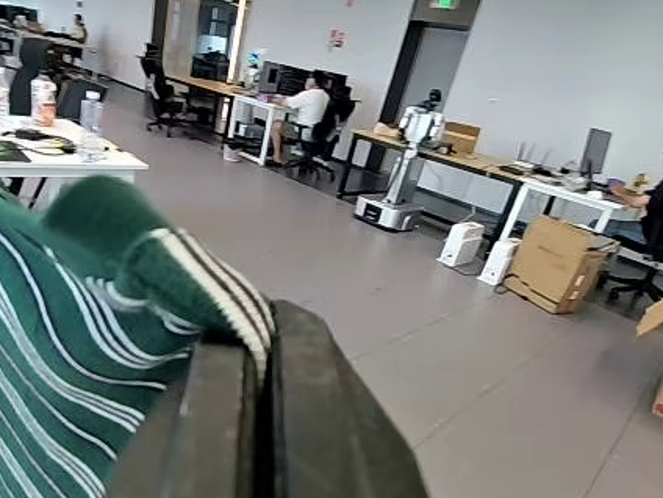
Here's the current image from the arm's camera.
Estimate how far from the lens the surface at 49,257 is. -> 3.8 inches, roughly.
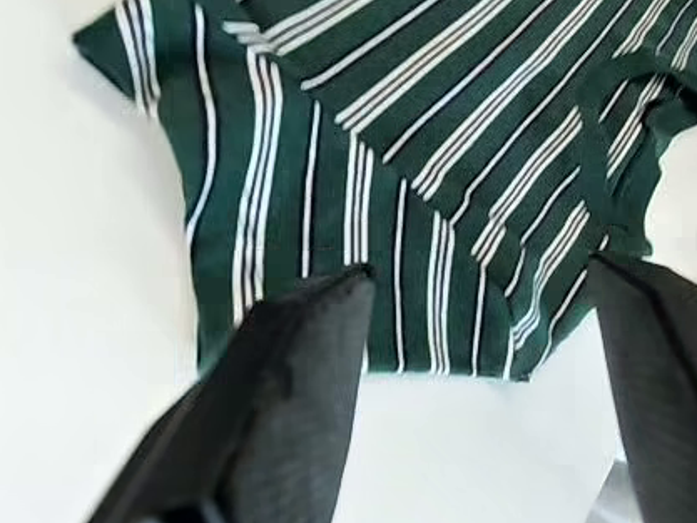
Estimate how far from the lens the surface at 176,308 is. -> 7.2 inches, roughly.
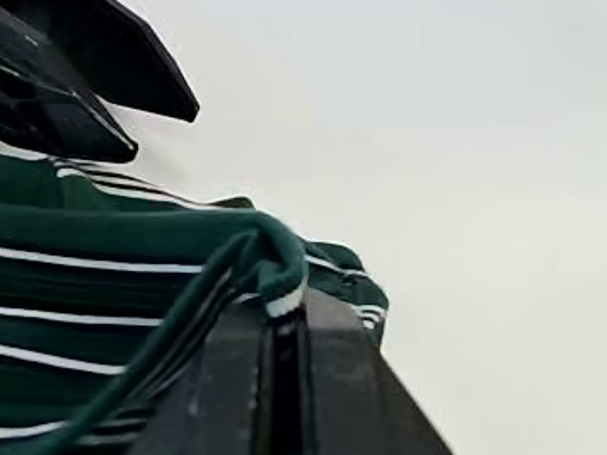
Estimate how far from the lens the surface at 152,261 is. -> 4.8 inches, roughly.
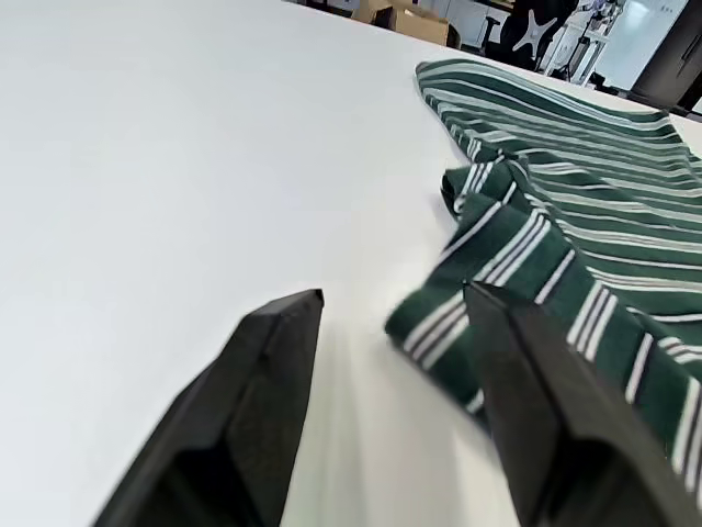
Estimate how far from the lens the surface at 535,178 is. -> 9.0 inches, roughly.
